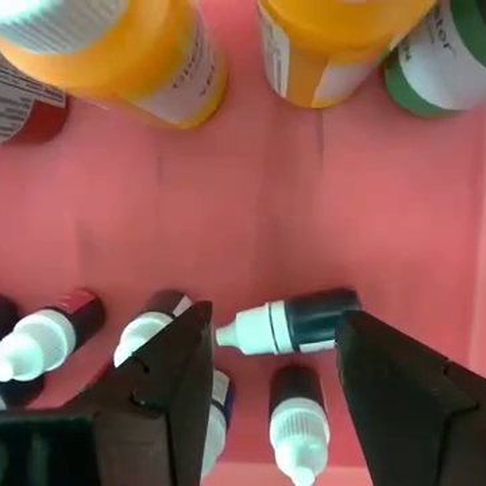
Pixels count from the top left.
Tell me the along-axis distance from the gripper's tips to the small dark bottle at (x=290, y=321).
Around 23 mm forward.

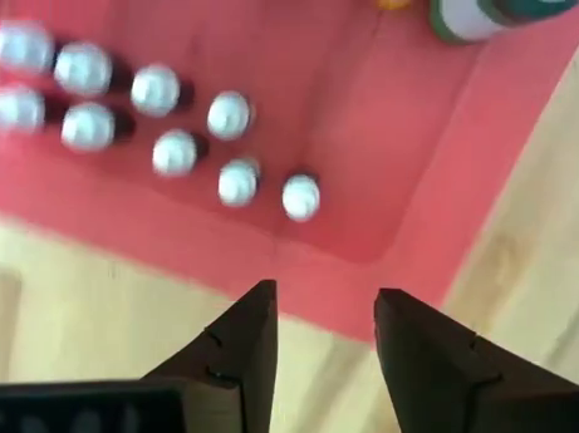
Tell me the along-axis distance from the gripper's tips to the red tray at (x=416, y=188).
Around 123 mm forward.

